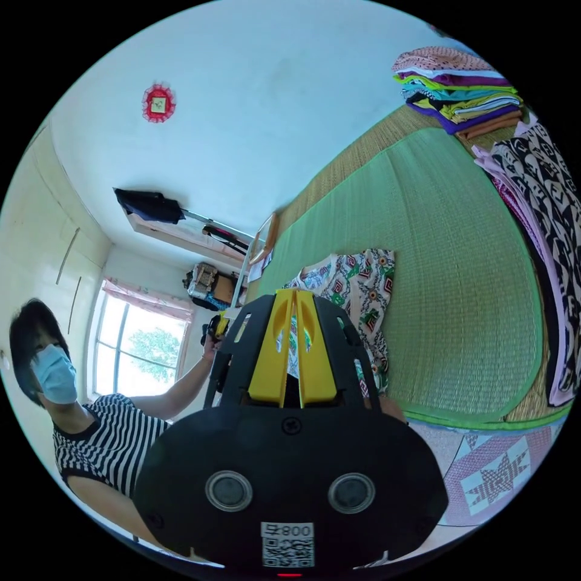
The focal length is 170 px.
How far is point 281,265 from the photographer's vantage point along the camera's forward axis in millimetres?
1211

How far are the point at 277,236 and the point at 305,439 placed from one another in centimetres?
157.3

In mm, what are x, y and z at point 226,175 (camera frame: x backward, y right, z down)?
(-1169, -565, -1027)

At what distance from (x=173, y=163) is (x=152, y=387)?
4793 millimetres

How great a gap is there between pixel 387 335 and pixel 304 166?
1252mm

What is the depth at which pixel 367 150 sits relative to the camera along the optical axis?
2.164ft

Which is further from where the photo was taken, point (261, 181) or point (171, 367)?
point (171, 367)

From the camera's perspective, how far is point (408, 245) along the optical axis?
1.368ft

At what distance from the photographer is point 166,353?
337.6cm

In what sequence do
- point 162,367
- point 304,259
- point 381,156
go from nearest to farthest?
point 381,156 → point 304,259 → point 162,367

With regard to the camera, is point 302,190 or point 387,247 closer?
point 387,247

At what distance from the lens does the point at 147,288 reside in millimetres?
3130

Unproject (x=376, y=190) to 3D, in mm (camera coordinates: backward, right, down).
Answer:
(-571, 345, -434)

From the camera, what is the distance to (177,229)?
2191 mm

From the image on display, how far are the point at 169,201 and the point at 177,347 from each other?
342.6 cm

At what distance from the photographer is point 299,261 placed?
3.285ft

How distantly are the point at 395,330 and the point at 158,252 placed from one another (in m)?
4.125

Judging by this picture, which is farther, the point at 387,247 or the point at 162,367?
the point at 162,367

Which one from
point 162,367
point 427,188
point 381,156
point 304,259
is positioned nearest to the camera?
point 427,188

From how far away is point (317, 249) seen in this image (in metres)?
0.860

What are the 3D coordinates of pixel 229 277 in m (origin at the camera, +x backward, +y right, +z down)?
(-3.474, -1.338, -0.398)

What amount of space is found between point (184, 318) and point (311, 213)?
383.0 centimetres

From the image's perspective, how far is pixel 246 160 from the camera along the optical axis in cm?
102.7
